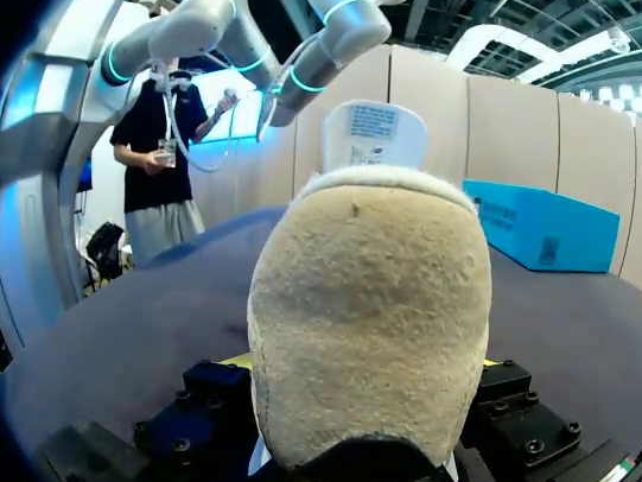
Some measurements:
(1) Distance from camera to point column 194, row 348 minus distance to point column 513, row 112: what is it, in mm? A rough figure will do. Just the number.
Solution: -1147
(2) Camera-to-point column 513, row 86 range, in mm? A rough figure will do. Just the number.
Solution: 1245
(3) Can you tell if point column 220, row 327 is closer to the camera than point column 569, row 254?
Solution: yes
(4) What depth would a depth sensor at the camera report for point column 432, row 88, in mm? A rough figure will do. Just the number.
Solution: 1431
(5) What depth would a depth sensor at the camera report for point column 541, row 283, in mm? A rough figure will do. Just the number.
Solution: 262
